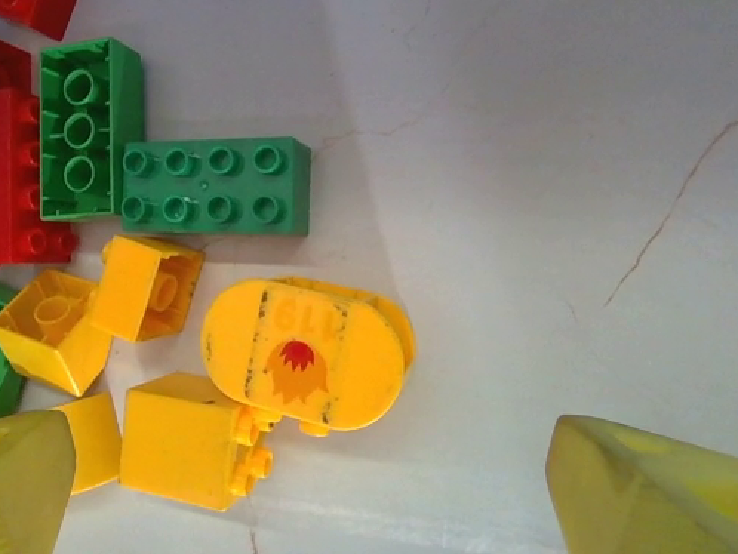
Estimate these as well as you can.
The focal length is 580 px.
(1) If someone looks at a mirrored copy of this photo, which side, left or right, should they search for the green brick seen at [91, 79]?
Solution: right
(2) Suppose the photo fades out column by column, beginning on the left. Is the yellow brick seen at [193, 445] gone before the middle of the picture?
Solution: yes
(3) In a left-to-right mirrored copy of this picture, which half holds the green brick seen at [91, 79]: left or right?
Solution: right
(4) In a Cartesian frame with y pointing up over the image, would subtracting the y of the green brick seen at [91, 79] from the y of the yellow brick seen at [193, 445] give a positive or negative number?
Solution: negative
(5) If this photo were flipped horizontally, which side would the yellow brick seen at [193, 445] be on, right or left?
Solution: right
